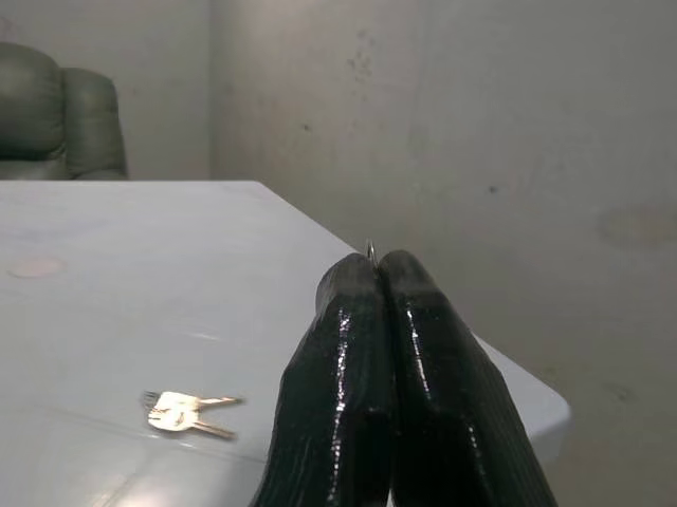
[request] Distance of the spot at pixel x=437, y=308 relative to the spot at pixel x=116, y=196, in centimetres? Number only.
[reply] 88.7
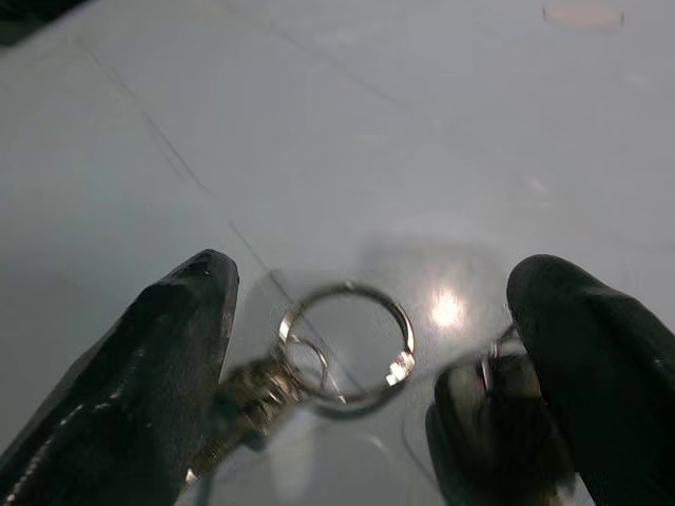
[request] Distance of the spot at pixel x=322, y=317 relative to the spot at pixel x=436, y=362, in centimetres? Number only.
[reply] 3.4
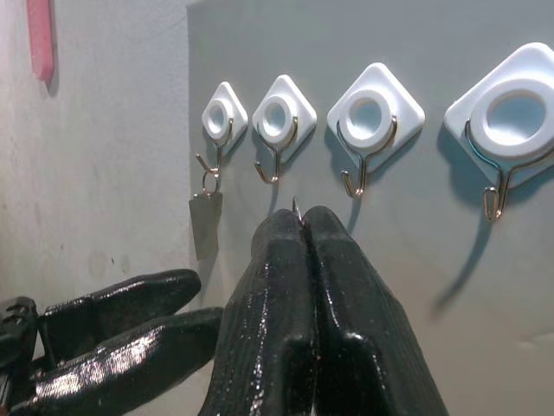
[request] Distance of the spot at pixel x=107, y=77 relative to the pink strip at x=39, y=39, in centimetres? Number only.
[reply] 24.6
